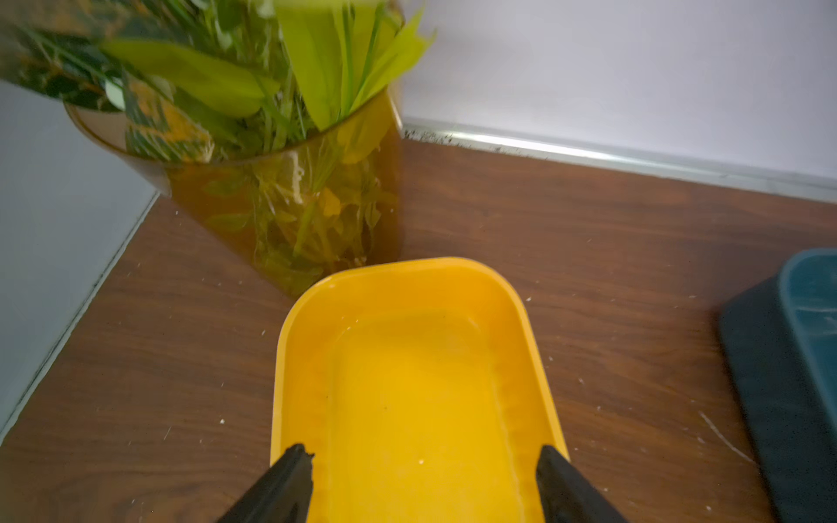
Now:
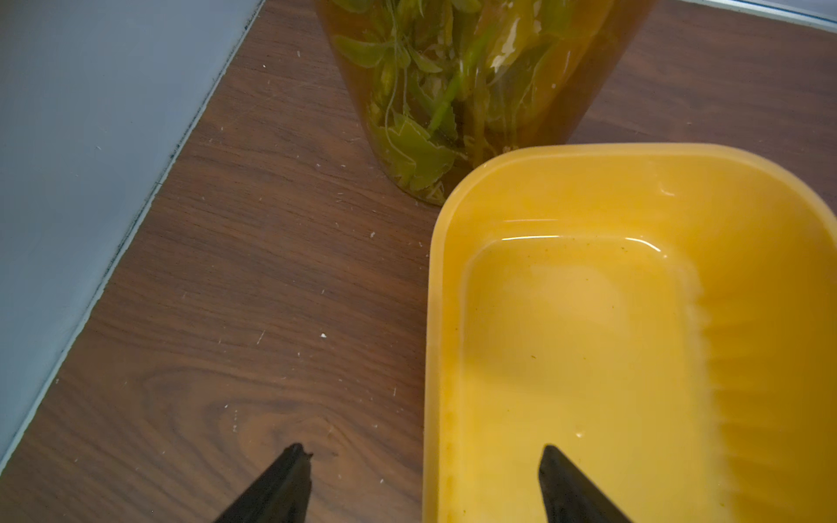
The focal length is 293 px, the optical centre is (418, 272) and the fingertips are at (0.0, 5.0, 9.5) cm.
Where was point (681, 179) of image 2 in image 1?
[447, 274]
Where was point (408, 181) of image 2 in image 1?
[289, 289]
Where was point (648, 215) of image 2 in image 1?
[443, 297]
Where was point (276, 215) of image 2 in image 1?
[183, 328]
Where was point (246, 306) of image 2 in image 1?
[155, 408]
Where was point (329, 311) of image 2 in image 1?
[227, 400]
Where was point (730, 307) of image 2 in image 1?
[500, 349]
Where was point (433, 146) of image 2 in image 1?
[291, 270]
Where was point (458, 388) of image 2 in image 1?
[327, 444]
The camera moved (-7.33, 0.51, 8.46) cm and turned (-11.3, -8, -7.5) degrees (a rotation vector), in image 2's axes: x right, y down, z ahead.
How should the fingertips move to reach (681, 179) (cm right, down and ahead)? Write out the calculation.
In image 1: (447, 274)
Lens distortion: small
Corrected for the turn = (447, 274) rotated by (11.3, 8, 7.5) degrees = (493, 222)
Disparity in x = 493 - 681 = -188 px
Pixels from centre = 493 - 418 = 75 px
Depth = (focal length * move right - pixels from centre * move ahead) / disparity = (293 * (-7.33) - 75 * 8.46) / (-188) = (-2147.69 - 634.5) / (-188) = -2782.19 / (-188) = 14.8 cm
Right of the camera ~ 13.3 cm
Down from the camera ~ -4.4 cm
Offset = (right, down, depth) - fingertips = (13.3, -4.4, 14.8) - (0.0, 5.0, 9.5) = (13.3, -9.4, 5.3) cm
Would the fingertips close on that exact spot? no
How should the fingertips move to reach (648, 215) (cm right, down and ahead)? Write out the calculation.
In image 1: (443, 297)
Lens distortion: small
Corrected for the turn = (443, 297) rotated by (11.3, 8, 7.5) degrees = (485, 245)
Disparity in x = 485 - 648 = -163 px
Pixels from centre = 485 - 418 = 67 px
Depth = (focal length * move right - pixels from centre * move ahead) / disparity = (293 * (-7.33) - 67 * 8.46) / (-163) = (-2147.69 - 566.82) / (-163) = -2714.51 / (-163) = 16.7 cm
Right of the camera = (x - centre x) * depth / focal length = (648 - 418) * 16.7 / 293 = 13.1 cm
Down from the camera = (y - centre y) * depth / focal length = (215 - 272) * 16.7 / 293 = -3.2 cm
Offset = (right, down, depth) - fingertips = (13.1, -3.2, 16.7) - (0.0, 5.0, 9.5) = (13.1, -8.2, 7.2) cm
Would the fingertips close on that exact spot? no
